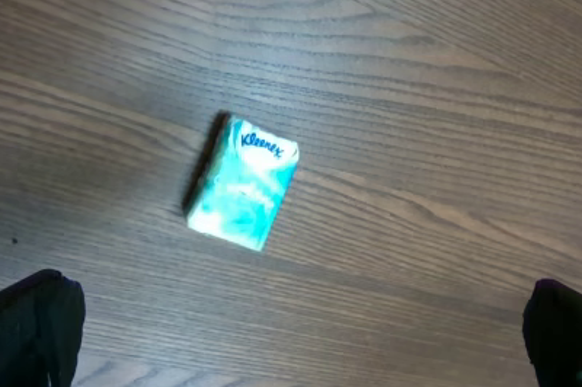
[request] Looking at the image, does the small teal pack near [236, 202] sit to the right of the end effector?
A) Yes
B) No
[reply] B
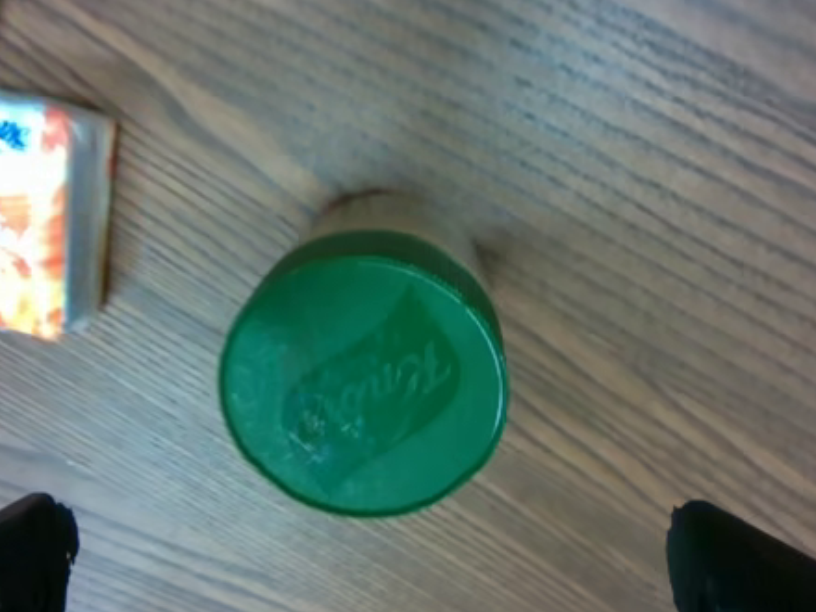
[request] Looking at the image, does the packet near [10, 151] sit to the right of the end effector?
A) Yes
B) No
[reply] B
